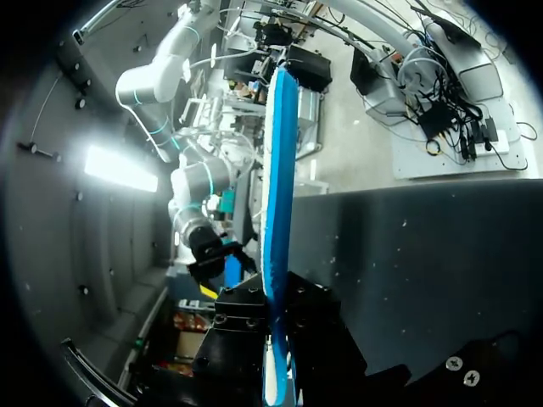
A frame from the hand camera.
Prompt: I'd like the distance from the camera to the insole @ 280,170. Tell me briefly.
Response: 7 centimeters.

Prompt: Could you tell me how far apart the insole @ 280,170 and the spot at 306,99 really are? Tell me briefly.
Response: It comes to 207 centimeters.

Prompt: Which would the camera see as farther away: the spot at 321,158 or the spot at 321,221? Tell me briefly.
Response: The spot at 321,158 is farther.

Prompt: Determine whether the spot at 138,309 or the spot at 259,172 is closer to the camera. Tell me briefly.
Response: I'd say the spot at 259,172.

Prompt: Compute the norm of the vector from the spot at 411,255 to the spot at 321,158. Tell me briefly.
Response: Looks like 175 centimeters.

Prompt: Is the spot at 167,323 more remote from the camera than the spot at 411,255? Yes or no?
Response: yes

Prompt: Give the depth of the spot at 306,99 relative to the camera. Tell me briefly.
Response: Roughly 172 centimeters.

